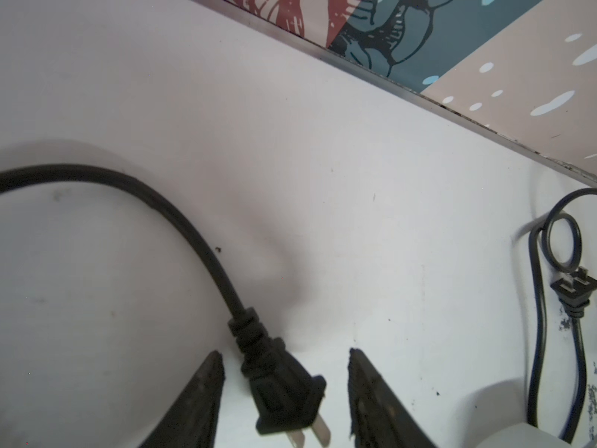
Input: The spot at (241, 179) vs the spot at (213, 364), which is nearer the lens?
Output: It looks like the spot at (213, 364) is nearer.
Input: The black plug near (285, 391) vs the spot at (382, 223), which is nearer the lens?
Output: It looks like the black plug near (285, 391) is nearer.
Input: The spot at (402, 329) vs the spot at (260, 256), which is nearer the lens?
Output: It looks like the spot at (260, 256) is nearer.
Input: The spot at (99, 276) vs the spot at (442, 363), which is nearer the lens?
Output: It looks like the spot at (99, 276) is nearer.
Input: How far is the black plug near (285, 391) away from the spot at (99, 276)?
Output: Looks like 2.9 inches.
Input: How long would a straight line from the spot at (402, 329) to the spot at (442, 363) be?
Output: Somewhere around 1.6 inches.
